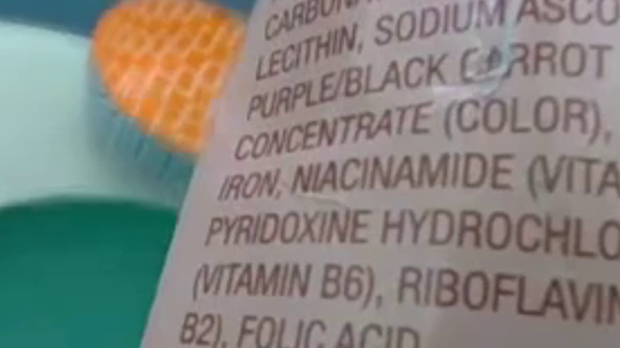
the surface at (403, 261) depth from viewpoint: 0.055 m
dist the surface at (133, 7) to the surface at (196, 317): 0.341 m
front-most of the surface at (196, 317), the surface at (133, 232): the surface at (196, 317)
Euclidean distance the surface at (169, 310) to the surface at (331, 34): 0.030 m
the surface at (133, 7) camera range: 0.379 m
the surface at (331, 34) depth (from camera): 0.070 m
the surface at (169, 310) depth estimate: 0.066 m
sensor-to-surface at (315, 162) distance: 0.063 m
